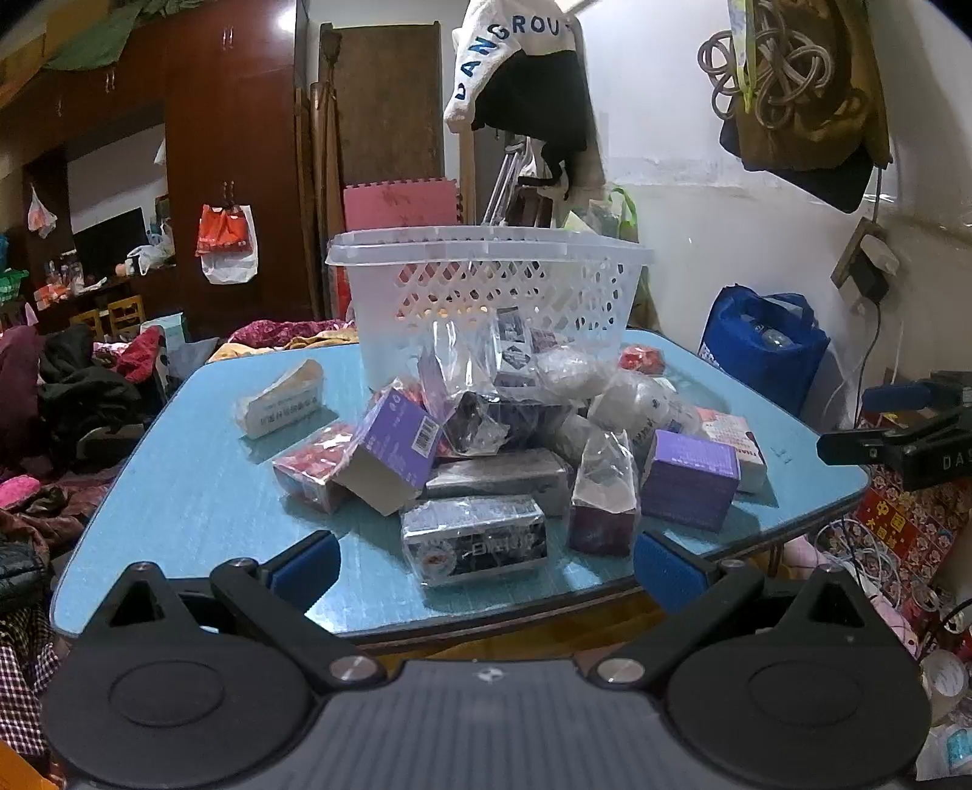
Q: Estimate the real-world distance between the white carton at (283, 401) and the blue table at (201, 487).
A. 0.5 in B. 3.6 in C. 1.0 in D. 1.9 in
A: B
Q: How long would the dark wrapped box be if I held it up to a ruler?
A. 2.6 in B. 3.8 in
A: A
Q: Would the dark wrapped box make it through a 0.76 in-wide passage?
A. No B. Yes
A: A
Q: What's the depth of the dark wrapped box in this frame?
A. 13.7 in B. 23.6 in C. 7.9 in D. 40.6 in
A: C
